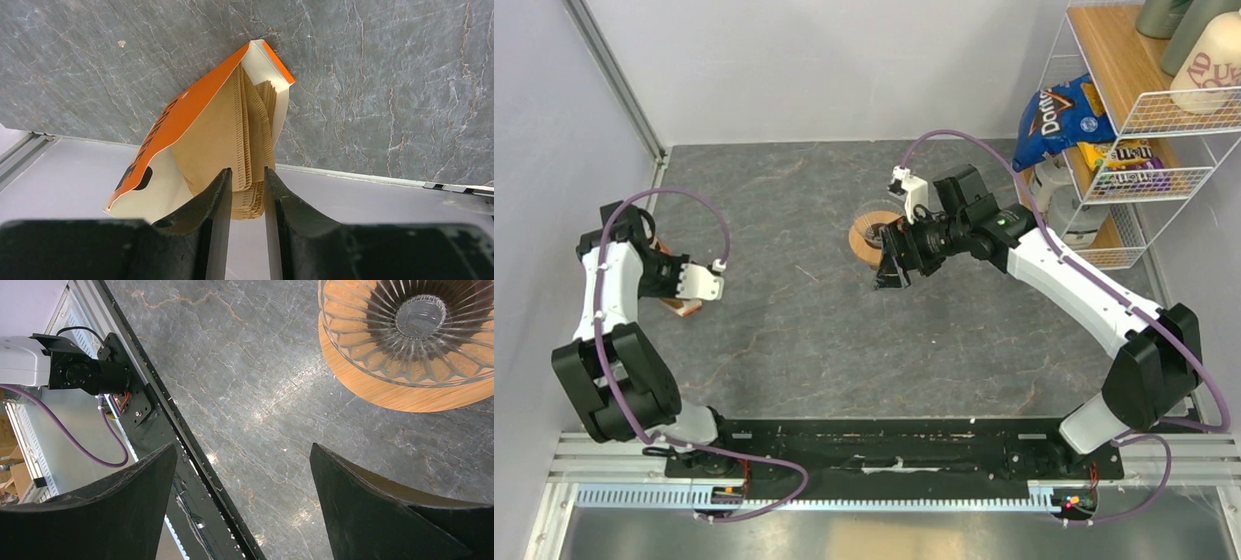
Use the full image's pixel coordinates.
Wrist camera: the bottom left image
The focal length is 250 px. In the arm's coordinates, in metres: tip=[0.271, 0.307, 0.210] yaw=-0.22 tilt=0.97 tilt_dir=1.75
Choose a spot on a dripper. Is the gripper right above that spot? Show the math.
Dripper: pixel (407, 338)
Spot straight below the gripper: (318, 430)
Error right in the image ≈ 0.087 m
Error up in the image ≈ 0.066 m
Image right, in the arm's axes = (cos(yaw), sin(yaw)) = (cos(-0.22), sin(-0.22)) = (0.976, -0.218)
Image up, in the arm's axes = (-sin(yaw), cos(yaw)) = (0.218, 0.976)
Move = error right · image right + error up · image up = 0.087 · (0.976, -0.218) + 0.066 · (0.218, 0.976) = (0.099, 0.045) m
New position = tip + move = (0.271, 0.307) + (0.099, 0.045) = (0.370, 0.352) m
Length of the move = √(0.099² + 0.045²) = 0.109 m
Lined up (within 0.02 m)? 0.109 ≥ 0.02, so no
